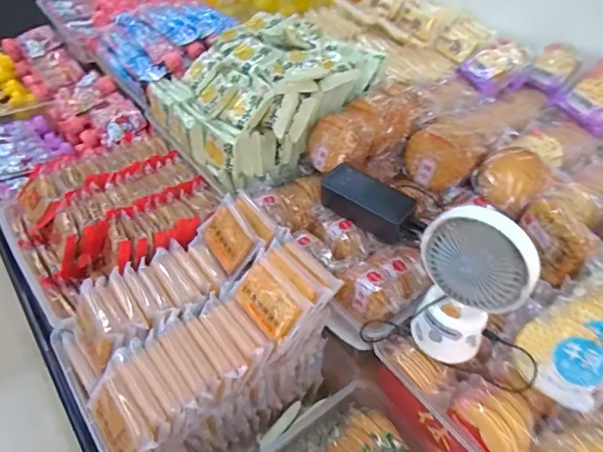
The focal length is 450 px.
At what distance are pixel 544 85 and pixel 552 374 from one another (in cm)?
53.3

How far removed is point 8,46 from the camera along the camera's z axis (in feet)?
3.43

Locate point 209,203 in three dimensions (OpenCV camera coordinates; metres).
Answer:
(-0.143, -0.035, 0.696)

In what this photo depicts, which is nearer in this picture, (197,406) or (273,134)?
(197,406)

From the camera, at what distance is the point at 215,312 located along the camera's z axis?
568mm

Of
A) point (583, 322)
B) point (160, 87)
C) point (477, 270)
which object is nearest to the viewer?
point (477, 270)

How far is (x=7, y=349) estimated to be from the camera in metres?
1.68

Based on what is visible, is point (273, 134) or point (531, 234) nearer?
point (531, 234)

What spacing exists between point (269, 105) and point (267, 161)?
0.09 metres

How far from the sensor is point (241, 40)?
79.0 cm

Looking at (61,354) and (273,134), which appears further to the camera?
(273,134)

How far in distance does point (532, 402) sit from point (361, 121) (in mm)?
419

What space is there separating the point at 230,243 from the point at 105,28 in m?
0.59

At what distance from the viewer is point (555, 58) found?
2.524ft

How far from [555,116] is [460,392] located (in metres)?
0.51

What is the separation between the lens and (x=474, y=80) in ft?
2.63

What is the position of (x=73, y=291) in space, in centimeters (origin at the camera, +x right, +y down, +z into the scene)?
(-33.5, 9.7, 66.4)

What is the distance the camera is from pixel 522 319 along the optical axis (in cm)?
51.2

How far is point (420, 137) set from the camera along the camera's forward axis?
2.191ft

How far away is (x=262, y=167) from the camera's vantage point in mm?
688

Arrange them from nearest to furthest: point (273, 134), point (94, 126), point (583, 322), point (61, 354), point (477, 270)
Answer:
point (477, 270) < point (583, 322) < point (61, 354) < point (273, 134) < point (94, 126)

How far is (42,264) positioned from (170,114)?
30.0 cm

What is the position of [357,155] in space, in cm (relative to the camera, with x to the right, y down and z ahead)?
(8.2, -10.4, 66.0)
